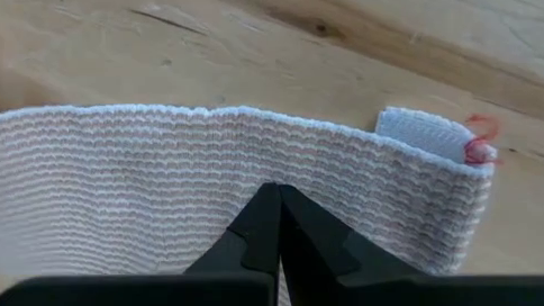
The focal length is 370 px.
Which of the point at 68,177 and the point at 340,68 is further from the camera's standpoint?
the point at 68,177

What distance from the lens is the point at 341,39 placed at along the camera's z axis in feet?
0.300

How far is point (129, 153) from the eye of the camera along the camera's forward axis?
114mm

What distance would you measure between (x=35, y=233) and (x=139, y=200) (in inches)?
2.05

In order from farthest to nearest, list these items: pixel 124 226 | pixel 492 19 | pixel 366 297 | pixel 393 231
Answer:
pixel 124 226, pixel 393 231, pixel 492 19, pixel 366 297

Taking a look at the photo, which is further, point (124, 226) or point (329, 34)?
point (124, 226)

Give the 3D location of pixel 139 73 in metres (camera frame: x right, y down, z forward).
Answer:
(-0.040, -0.024, 0.107)

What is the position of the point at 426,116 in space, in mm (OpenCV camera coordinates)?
(38, -9, 93)

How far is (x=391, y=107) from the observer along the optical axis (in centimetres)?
9.5

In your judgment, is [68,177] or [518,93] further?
[68,177]

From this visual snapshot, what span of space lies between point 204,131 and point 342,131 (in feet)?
0.130

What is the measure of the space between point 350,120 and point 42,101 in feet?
0.335

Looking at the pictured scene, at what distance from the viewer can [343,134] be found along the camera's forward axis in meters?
0.097

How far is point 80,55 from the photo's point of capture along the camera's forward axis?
108 mm

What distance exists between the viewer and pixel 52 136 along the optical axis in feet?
0.377

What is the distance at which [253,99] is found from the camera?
0.335 ft

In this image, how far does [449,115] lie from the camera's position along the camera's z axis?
93 mm

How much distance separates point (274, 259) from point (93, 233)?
0.095 metres

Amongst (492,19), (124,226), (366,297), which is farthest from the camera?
(124,226)

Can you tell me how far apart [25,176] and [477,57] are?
0.468 ft

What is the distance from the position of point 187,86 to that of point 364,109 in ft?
0.165

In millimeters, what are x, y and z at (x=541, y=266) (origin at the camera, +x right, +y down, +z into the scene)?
(71, 30, 103)

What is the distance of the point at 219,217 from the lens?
4.64 inches
